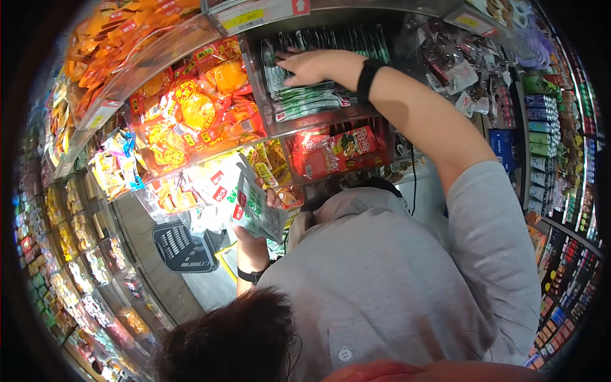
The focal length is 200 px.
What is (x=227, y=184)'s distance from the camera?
0.851 ft

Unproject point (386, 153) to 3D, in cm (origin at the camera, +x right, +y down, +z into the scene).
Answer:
(23.0, -12.9, 56.3)

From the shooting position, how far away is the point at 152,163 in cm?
34.5

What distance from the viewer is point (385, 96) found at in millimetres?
214

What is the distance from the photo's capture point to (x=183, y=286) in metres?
1.65

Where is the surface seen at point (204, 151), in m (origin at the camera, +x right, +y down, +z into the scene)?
(-0.197, -0.081, 0.314)

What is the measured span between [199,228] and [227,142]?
0.66m

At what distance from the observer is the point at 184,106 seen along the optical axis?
10.43 inches

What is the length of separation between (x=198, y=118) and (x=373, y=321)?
0.39 m

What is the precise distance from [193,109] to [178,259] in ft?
4.47

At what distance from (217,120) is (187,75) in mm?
112

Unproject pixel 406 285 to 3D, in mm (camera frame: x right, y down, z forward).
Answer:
(92, 89, 161)

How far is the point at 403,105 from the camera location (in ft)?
0.68

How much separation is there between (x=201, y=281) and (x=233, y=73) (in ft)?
6.06

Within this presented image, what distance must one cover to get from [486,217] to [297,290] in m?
0.23

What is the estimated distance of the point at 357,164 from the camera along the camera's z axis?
0.57 m

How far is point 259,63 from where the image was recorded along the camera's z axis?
0.34 meters

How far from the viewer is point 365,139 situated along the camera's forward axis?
1.753 feet
